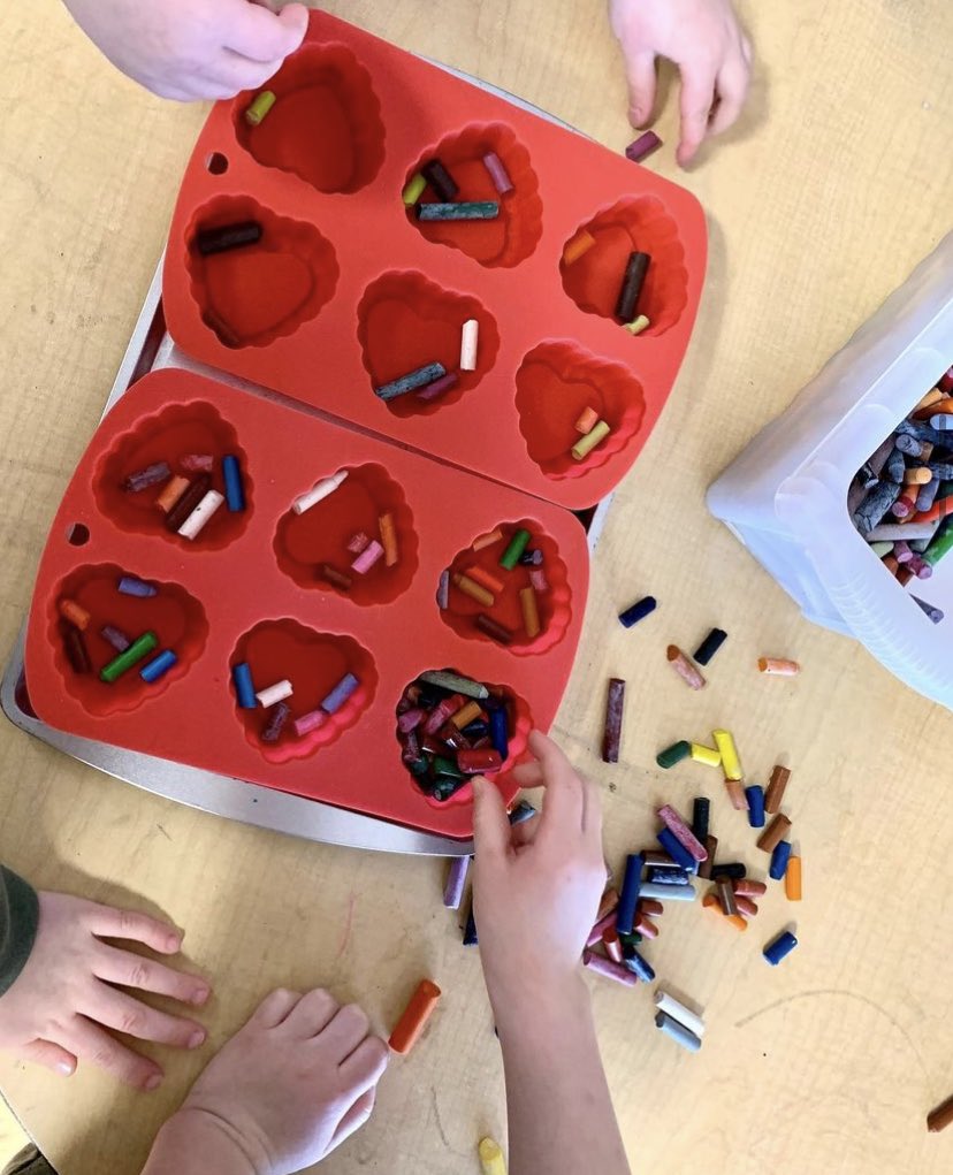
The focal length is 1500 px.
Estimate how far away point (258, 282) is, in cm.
74.5
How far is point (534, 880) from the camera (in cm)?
70.6
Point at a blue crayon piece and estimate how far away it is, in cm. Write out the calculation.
Position in the image: (630, 893)
Endpoints: (623, 933), (635, 853)
Size in pixels = √((635 − 623)² + (933 − 853)²) = 81 px
Physical size ≈ 4.3 cm
Depth = focal length × physical size / size in pixels = 1500 × 4.3 / 81 = 79.6 cm
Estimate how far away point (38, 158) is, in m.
0.744
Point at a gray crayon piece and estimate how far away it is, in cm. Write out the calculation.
Position in the image: (459, 211)
Endpoints: (417, 213), (498, 210)
Size in pixels = √((498 − 417)² + (213 − 210)²) = 81 px
Physical size ≈ 4.1 cm
Depth = focal length × physical size / size in pixels = 1500 × 4.1 / 81 = 75.9 cm
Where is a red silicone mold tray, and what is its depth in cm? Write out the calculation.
Position in the image: (289, 600)
Endpoints: (45, 552), (571, 651)
Size in pixels = √((571 − 45)² + (651 − 552)²) = 535 px
Physical size ≈ 26.0 cm
Depth = focal length × physical size / size in pixels = 1500 × 26.0 / 535 = 72.9 cm
